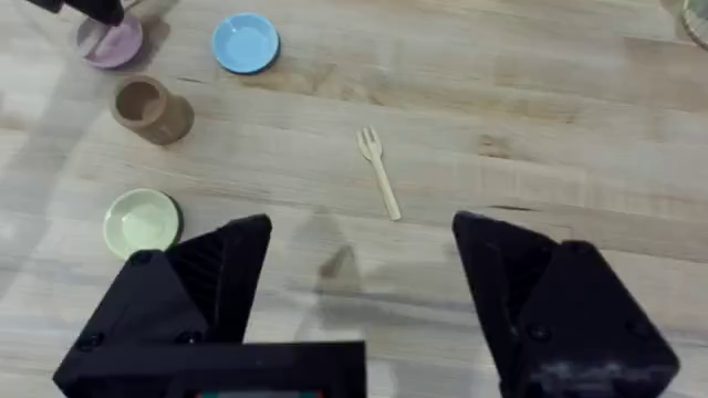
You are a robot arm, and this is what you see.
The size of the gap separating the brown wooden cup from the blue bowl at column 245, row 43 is 0.062 meters.
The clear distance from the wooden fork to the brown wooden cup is 0.190 meters.
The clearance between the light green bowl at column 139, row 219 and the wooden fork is 0.211 meters.
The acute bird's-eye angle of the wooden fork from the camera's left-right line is 67 deg.
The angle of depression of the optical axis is 79 deg.
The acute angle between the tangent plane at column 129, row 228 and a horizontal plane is 3 deg.
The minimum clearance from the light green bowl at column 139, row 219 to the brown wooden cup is 0.049 meters.
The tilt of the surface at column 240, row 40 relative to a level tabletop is 1 deg.
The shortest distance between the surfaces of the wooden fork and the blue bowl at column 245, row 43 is 0.134 meters.
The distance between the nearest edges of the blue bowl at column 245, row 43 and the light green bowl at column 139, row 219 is 0.163 meters.
